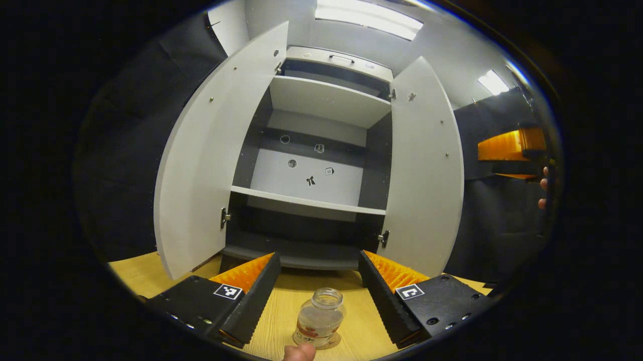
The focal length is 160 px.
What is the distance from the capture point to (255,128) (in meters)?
0.523

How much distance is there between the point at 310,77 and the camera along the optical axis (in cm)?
59.7

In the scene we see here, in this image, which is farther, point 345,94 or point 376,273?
point 345,94

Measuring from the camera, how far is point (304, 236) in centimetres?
65.1

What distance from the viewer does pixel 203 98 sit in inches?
6.01

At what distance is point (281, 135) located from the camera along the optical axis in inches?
26.59

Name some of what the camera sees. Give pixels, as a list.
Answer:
- table (140, 271)
- coaster (331, 345)
- bottle (319, 325)

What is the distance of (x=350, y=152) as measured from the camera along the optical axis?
28.36 inches

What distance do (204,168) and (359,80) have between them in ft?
2.315

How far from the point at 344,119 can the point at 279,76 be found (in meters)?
0.375

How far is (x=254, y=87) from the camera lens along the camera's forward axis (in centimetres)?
32.9

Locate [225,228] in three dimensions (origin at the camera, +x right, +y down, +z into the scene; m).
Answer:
(-0.248, 0.136, 0.350)

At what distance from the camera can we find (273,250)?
450 millimetres

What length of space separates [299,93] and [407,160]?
483 mm

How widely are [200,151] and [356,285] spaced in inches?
26.04

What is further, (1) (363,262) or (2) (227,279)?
(1) (363,262)

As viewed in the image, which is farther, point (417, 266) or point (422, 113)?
point (422, 113)

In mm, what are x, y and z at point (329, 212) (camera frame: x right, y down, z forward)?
(37, 140, 662)
